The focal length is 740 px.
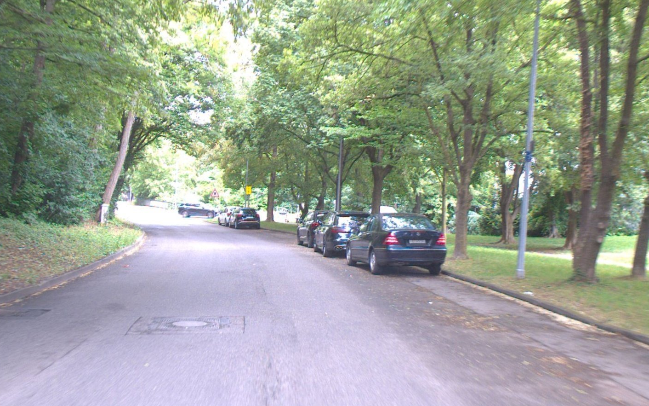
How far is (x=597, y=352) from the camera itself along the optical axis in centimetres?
806

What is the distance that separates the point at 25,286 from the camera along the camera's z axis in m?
13.0

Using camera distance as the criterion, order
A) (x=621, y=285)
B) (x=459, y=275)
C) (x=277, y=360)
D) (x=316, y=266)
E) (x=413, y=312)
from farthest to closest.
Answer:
(x=316, y=266), (x=459, y=275), (x=621, y=285), (x=413, y=312), (x=277, y=360)

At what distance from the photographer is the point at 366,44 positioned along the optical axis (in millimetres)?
19273

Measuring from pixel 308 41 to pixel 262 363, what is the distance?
495 inches

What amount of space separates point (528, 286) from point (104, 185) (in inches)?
952

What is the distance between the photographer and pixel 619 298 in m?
11.7

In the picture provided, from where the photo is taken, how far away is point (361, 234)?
19.5m

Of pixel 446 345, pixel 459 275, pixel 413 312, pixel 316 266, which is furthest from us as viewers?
pixel 316 266

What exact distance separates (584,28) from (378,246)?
23.7ft

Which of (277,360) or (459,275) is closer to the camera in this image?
(277,360)

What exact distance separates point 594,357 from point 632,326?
88.9 inches

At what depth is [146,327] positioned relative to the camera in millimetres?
9365

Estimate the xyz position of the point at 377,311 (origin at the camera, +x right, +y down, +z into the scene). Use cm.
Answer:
(80, 157, 1122)

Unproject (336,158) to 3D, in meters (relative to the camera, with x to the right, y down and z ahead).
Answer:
(0.83, -2.88, 49.96)

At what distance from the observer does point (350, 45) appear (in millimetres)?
20024

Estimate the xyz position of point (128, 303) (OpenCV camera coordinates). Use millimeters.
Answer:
(-3169, 1539, 11976)

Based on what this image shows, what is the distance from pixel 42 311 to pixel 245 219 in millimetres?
42699

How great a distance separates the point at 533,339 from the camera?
9012 millimetres

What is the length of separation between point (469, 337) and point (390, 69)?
1391 cm

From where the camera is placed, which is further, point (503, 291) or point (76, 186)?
point (76, 186)

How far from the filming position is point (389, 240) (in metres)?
17.0

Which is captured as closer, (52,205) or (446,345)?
(446,345)
